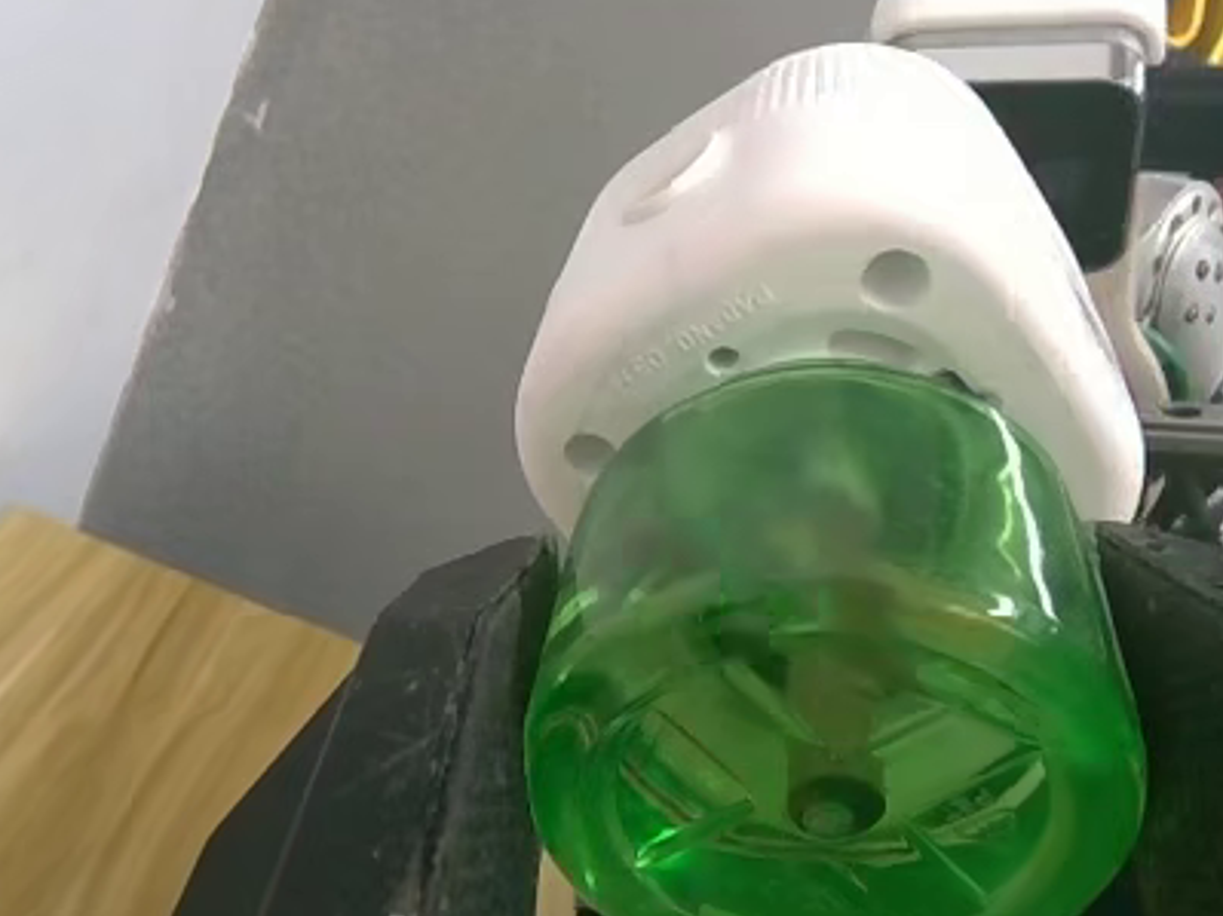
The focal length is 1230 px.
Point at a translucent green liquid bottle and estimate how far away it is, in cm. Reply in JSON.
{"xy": [838, 745], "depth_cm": 8.5}
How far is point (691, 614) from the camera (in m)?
0.08
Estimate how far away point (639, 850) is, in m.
0.09
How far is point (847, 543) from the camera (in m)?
0.08
